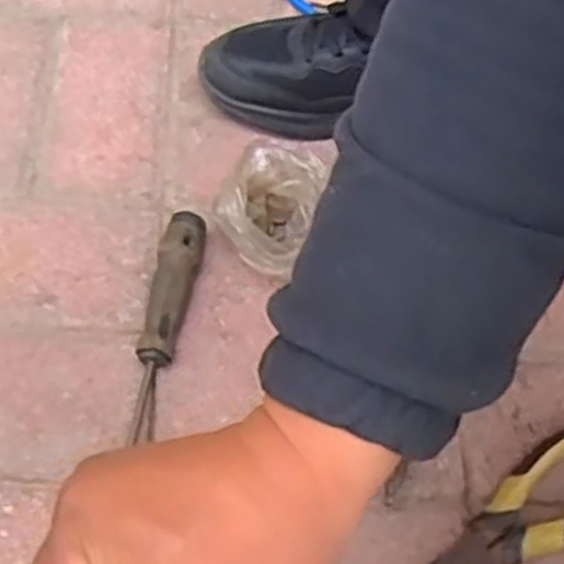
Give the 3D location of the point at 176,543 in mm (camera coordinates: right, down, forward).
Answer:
(-33, 80, 282)

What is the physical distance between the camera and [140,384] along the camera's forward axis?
22.53 inches

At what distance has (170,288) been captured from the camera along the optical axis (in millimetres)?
588

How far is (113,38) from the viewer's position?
27.83 inches

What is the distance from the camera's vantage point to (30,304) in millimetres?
587

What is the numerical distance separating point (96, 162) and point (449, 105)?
1.342 ft

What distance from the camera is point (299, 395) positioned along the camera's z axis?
300mm

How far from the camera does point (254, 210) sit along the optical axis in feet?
2.096

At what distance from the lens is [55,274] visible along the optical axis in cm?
59.9

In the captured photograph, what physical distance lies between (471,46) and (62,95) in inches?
18.25

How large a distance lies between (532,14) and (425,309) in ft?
0.341

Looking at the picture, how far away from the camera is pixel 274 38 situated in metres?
0.656

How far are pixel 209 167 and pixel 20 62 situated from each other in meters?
0.189

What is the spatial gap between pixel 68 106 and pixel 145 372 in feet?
0.784

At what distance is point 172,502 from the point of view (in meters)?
0.287

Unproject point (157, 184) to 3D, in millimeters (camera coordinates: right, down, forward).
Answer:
(-96, -75, 652)

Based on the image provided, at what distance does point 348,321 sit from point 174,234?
316 mm

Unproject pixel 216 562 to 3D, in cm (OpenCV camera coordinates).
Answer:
(-2.1, 8.5, 28.3)
